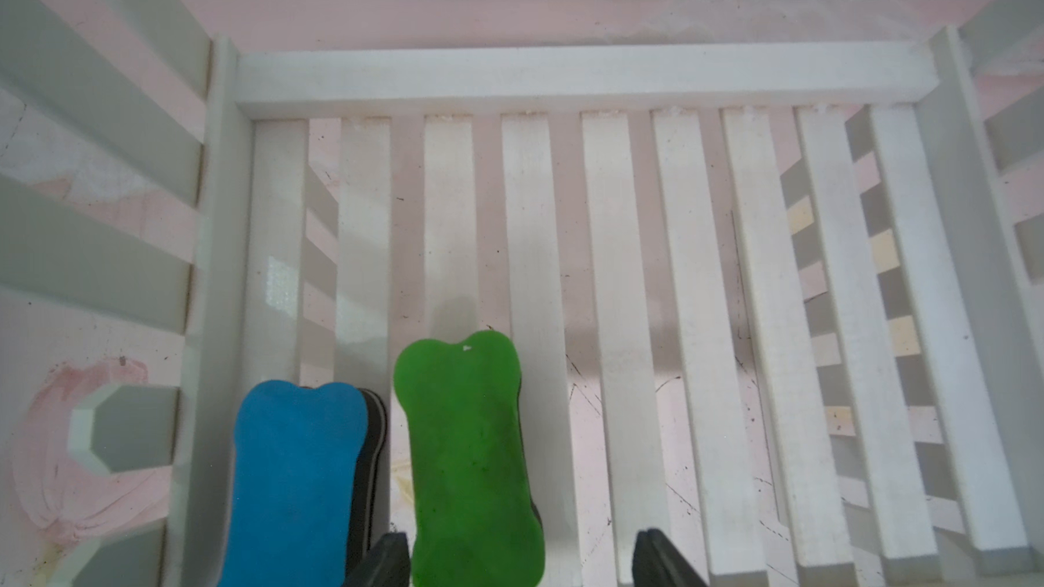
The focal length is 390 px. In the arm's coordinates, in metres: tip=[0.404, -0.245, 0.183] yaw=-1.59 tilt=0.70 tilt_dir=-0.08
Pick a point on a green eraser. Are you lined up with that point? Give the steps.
Green eraser: at (467, 470)
Where the gripper would land if lowered vertically: (519, 538)
Offset right in the image ≈ -0.015 m
Offset up in the image ≈ 0.017 m
Image right, in the arm's axes = (cos(yaw), sin(yaw)) = (cos(-1.59), sin(-1.59)) = (-0.019, -1.000)
Image up, in the arm's axes = (-sin(yaw), cos(yaw)) = (1.000, -0.019)
Move = offset right · image right + offset up · image up = -0.015 · (-0.019, -1.000) + 0.017 · (1.000, -0.019) = (0.017, 0.015) m
Goal = tip + move = (0.404, -0.245) + (0.017, 0.015) = (0.421, -0.230) m
Distance to move = √(0.017² + 0.015²) = 0.023 m
Lined up (within 0.02 m)? 0.023 ≥ 0.02, so no
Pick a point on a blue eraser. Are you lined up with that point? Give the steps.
Blue eraser: at (290, 518)
Where the gripper would land if lowered vertically: (519, 538)
Offset right in the image ≈ -0.064 m
Offset up in the image ≈ 0.005 m
Image right, in the arm's axes = (cos(yaw), sin(yaw)) = (cos(-1.59), sin(-1.59)) = (-0.019, -1.000)
Image up, in the arm's axes = (-sin(yaw), cos(yaw)) = (1.000, -0.019)
Move = offset right · image right + offset up · image up = -0.064 · (-0.019, -1.000) + 0.005 · (1.000, -0.019) = (0.006, 0.064) m
Goal = tip + move = (0.404, -0.245) + (0.006, 0.064) = (0.410, -0.181) m
Distance to move = √(0.006² + 0.064²) = 0.064 m
Lined up (within 0.02 m)? 0.064 ≥ 0.02, so no
